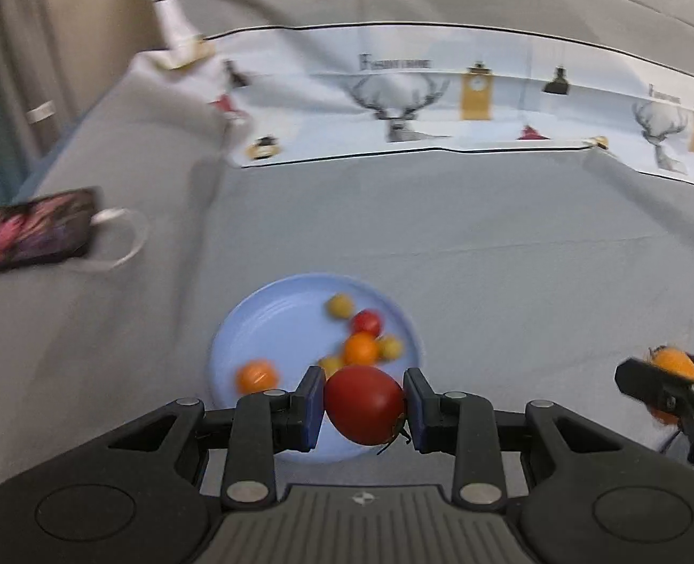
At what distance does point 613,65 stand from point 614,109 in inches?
3.85

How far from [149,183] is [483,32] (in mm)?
576

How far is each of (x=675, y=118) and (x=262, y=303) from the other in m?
0.923

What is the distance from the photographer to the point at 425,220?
0.511m

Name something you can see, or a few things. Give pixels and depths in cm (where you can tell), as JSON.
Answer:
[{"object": "dark phone", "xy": [26, 231]}, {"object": "grey cloth", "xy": [512, 271], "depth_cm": 45.8}, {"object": "red tomato", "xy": [365, 407], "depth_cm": 12.9}, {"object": "light blue plate", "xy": [261, 322], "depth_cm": 39.1}]

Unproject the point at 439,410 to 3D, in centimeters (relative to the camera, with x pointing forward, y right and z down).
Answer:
(10.4, 2.5, 3.6)

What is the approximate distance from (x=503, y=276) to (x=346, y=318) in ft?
0.657

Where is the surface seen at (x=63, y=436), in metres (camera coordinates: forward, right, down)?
(0.196, -0.187, 0.100)

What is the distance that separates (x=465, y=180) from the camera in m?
0.563

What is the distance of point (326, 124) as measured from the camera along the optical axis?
645 millimetres

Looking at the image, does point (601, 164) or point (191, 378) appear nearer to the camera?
point (191, 378)

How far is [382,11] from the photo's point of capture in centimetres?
53.6

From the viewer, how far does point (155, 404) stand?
286 millimetres

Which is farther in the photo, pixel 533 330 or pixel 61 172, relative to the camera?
pixel 533 330

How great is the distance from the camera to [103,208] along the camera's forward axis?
305 millimetres

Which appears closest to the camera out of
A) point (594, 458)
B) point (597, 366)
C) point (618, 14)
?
point (594, 458)

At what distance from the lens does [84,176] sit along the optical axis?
310mm

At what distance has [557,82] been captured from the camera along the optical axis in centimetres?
60.1
